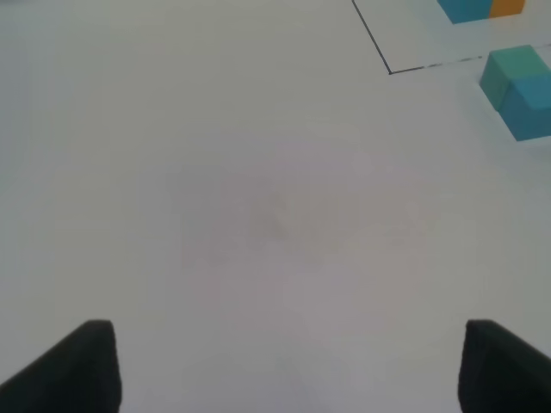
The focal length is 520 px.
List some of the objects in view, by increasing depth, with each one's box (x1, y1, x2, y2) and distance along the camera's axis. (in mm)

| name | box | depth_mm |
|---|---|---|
| blue cube | [499, 72, 551, 141] | 454 |
| green cube | [480, 46, 550, 110] | 481 |

